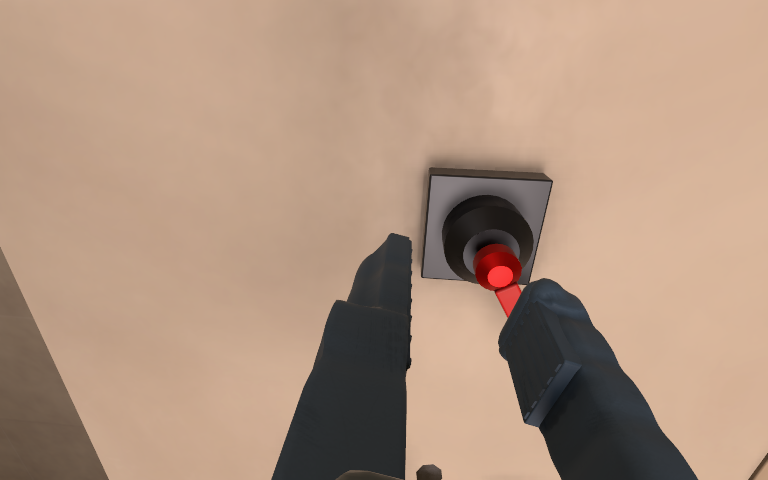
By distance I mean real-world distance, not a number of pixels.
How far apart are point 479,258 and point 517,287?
3.1 centimetres

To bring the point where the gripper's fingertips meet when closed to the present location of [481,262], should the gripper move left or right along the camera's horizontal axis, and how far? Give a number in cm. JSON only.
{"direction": "right", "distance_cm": 5.6}

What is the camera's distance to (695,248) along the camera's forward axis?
0.31m

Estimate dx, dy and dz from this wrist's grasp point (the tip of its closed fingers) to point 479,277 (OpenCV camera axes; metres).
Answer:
(0.056, 0.012, 0.091)

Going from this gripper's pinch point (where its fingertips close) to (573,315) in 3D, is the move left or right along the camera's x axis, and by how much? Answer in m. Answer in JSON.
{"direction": "right", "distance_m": 0.057}

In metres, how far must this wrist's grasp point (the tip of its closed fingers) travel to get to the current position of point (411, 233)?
0.18

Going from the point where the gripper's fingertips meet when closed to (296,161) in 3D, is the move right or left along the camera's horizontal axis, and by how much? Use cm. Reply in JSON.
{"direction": "left", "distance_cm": 8.2}

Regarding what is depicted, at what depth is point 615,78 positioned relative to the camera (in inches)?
10.38

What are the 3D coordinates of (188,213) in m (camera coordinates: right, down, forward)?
(-0.182, -0.025, 0.337)

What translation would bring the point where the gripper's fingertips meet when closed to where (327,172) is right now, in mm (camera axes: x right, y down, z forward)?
(-56, -71, 160)

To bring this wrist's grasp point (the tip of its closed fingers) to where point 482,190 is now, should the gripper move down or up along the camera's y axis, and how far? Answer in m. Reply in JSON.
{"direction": "up", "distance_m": 0.052}

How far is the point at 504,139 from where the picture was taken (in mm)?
287

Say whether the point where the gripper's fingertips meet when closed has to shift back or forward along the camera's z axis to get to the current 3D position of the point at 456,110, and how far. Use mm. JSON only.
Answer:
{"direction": "forward", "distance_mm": 131}

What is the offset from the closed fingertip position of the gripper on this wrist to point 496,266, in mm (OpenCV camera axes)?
(64, 4, 82)

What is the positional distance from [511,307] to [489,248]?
43 millimetres

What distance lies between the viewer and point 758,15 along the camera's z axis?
0.24 metres

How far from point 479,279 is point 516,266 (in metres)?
0.03

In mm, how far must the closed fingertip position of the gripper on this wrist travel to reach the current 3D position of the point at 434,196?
148

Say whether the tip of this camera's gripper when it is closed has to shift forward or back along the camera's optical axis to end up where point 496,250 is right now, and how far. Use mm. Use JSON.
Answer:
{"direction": "forward", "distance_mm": 86}

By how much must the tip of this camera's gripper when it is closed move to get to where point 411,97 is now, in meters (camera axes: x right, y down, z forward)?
(0.013, -0.123, 0.130)
